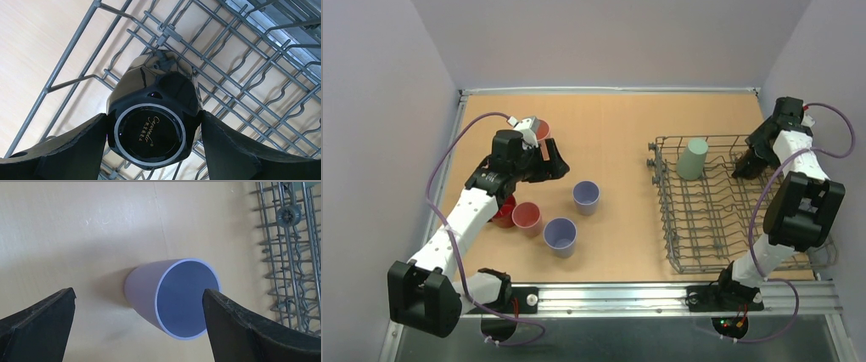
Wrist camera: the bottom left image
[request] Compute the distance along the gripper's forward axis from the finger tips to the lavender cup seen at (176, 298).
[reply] Roughly 3.3 inches ahead of the tips.
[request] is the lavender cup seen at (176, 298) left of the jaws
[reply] no
